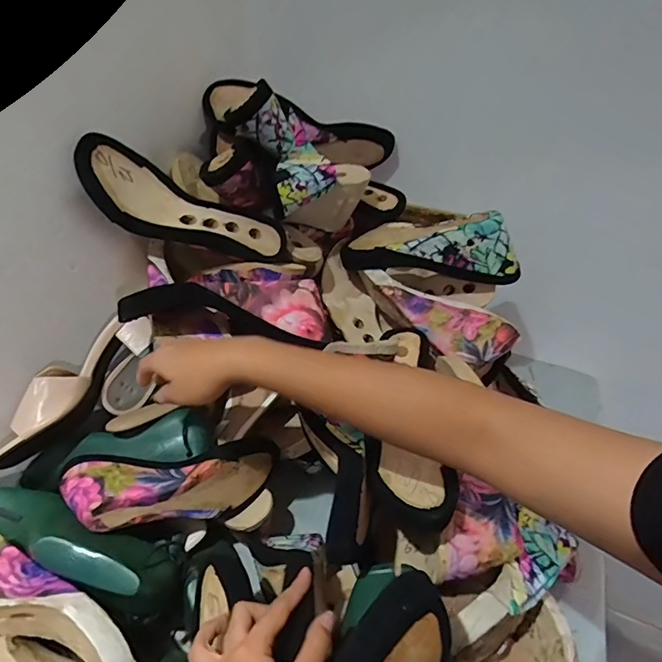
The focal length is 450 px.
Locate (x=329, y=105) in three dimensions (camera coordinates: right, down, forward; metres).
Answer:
(-0.002, -0.381, 0.769)

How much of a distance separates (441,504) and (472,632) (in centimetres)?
10.5

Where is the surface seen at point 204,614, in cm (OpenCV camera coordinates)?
(-11.5, 25.8, 41.4)

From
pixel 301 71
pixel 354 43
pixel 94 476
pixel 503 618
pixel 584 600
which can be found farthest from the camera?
pixel 301 71

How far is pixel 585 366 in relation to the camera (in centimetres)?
82.2

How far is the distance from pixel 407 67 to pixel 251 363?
424 millimetres

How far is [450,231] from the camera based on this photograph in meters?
0.577

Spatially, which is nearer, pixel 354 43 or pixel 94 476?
pixel 94 476

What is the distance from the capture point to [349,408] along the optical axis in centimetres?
36.6

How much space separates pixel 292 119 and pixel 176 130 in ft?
0.910

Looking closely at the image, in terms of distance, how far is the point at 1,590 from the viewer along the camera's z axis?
398mm

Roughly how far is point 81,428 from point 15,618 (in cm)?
22.0

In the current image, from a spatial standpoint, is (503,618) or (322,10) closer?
(503,618)

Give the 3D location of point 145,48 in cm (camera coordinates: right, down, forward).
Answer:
(-30.0, -45.8, 73.6)

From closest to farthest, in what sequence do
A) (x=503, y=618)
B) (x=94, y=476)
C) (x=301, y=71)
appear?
1. (x=503, y=618)
2. (x=94, y=476)
3. (x=301, y=71)

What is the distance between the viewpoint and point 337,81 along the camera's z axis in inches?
28.01

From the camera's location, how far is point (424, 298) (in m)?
0.583

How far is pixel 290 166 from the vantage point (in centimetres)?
56.1

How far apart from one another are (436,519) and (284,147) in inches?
17.72

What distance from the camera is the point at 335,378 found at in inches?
14.41

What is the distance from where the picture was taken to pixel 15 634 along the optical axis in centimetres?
41.2

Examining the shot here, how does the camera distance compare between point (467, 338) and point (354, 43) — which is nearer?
point (467, 338)

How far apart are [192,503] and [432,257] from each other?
0.411 meters
